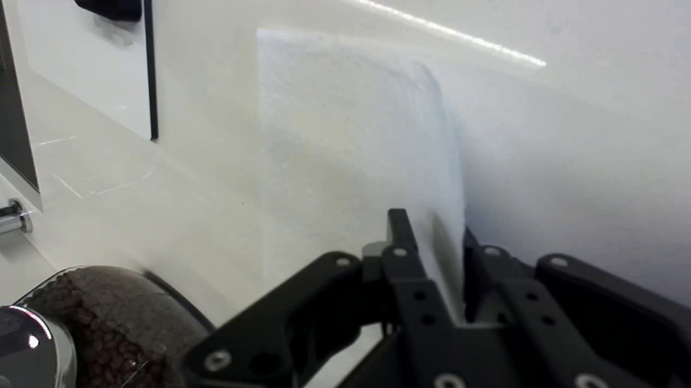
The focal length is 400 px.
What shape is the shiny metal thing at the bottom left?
Round
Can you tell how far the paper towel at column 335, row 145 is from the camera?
218 millimeters
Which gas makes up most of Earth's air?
Nitrogen
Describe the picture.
A black gripper holds a thin white sheet, like a paper towel or napkin, over a glossy white surface, with a clear container of dark brown bean-like pieces at the lower left.
